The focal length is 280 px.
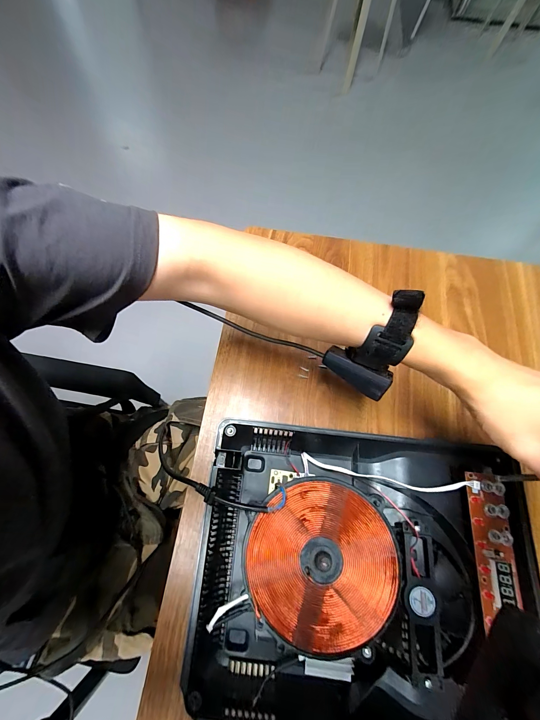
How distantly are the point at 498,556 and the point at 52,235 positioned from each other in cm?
49.0

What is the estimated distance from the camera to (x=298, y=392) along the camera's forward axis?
40.1 cm

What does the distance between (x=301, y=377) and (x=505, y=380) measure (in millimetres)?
226

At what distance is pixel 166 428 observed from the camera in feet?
1.399

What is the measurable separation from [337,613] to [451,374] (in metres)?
0.248

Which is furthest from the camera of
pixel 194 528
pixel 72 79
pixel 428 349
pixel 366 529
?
pixel 72 79

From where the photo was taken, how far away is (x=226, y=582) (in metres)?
0.288

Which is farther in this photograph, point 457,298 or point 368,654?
point 457,298

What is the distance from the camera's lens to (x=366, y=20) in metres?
1.829

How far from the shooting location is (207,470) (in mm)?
353

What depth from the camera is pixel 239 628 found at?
0.275 meters

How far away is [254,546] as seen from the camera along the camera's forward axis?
0.278m

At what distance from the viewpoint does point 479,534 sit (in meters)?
0.299

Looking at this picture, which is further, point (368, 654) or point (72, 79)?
point (72, 79)

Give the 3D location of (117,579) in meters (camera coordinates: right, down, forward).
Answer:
(-0.226, 0.328, 0.377)

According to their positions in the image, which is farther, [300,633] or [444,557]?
[444,557]

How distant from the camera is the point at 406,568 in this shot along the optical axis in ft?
0.942

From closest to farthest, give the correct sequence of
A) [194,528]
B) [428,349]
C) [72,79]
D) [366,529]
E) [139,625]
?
[428,349]
[366,529]
[194,528]
[139,625]
[72,79]

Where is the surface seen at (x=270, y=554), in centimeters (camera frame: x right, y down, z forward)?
(-0.1, 20.4, 27.6)

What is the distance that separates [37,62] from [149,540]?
1395mm

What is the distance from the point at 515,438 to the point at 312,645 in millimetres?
257

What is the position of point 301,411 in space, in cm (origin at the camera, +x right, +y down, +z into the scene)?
(4.1, 7.6, 39.1)

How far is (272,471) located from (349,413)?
5.32 inches
